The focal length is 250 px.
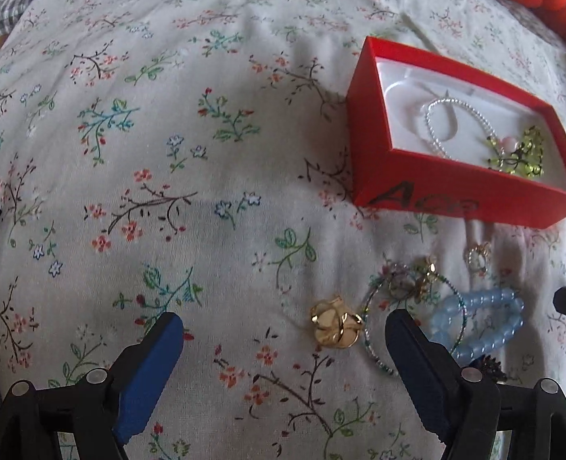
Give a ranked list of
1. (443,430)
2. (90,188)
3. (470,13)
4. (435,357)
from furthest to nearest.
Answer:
(470,13), (90,188), (435,357), (443,430)

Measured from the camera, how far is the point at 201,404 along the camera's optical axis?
0.115 metres

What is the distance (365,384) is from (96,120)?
0.227 meters

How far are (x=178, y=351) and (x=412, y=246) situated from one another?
13.6 centimetres

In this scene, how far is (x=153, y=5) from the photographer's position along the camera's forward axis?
230 millimetres

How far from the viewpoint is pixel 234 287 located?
0.138 m

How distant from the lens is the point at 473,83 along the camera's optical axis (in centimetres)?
16.2

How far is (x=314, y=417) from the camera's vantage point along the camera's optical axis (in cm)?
12.0

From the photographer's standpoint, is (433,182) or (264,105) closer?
(433,182)

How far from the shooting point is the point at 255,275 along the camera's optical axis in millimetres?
142

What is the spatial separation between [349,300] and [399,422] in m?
0.074

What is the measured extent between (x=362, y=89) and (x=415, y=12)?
0.282 metres

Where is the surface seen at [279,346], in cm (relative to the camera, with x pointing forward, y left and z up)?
(13.3, 0.2, -5.6)

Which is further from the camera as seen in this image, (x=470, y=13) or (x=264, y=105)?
(x=470, y=13)

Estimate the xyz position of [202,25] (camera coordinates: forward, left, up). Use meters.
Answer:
(0.209, 0.072, 0.182)

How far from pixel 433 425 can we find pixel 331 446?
0.075 metres

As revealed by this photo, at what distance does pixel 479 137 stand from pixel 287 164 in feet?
0.423

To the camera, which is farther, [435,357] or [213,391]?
[213,391]

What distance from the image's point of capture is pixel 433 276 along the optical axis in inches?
6.20

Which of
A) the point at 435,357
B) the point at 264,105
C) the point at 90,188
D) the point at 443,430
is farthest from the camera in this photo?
the point at 264,105

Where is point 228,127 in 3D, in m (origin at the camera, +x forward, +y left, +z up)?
(0.171, 0.034, 0.062)

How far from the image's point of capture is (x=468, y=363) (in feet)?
0.447

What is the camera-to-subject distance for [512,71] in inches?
11.63
